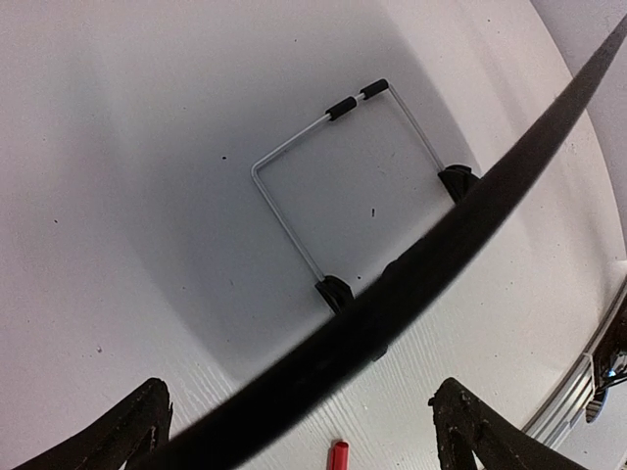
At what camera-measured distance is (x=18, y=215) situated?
0.185 meters

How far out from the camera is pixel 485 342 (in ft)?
0.972

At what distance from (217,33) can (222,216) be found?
0.521ft

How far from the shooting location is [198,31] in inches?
9.44

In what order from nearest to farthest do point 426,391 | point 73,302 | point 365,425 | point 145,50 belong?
1. point 73,302
2. point 145,50
3. point 365,425
4. point 426,391

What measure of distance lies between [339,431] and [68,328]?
0.227 meters

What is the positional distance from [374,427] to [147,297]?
0.706 feet

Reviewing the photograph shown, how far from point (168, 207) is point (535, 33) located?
612mm

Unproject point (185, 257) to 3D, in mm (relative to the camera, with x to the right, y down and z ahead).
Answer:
(-83, 20, 222)

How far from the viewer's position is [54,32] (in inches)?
7.89

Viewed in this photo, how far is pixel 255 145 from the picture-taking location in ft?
0.803

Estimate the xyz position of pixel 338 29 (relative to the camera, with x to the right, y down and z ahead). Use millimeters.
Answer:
(32, -190, 279)

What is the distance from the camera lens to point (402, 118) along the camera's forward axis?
0.946 ft

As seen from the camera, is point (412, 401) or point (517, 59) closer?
point (412, 401)

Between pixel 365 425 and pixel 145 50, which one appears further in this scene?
pixel 365 425

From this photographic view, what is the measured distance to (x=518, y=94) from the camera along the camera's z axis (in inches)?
14.03

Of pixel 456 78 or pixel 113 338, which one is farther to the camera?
pixel 456 78

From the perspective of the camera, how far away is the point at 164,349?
211mm

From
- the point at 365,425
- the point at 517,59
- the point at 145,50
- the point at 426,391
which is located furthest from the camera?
the point at 517,59

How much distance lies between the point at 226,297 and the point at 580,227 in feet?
1.604

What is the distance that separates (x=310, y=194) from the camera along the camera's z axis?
0.833 feet

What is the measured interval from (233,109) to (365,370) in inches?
9.20

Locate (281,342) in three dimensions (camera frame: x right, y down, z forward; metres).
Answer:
(-0.017, 0.084, 0.236)
